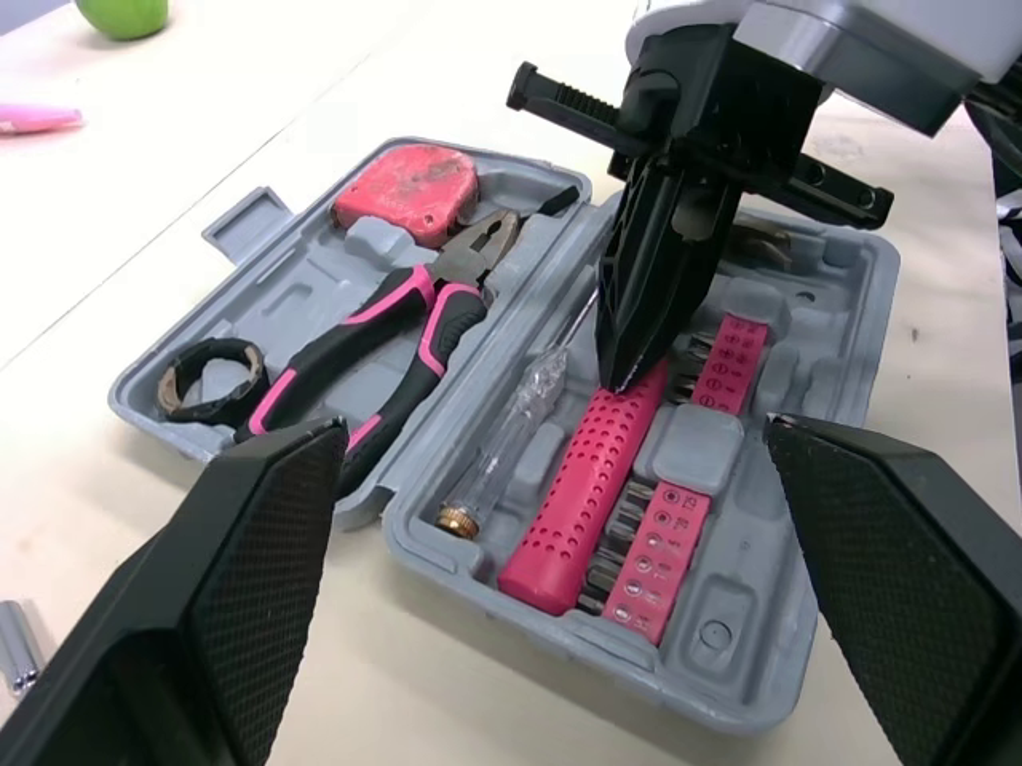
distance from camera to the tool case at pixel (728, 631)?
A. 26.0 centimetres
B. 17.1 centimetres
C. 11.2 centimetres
B
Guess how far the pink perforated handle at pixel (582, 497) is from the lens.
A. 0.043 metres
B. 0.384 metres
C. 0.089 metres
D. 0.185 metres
D
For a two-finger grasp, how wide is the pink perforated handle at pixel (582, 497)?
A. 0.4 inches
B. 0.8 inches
B
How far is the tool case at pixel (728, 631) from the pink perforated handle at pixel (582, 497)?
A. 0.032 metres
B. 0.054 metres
B
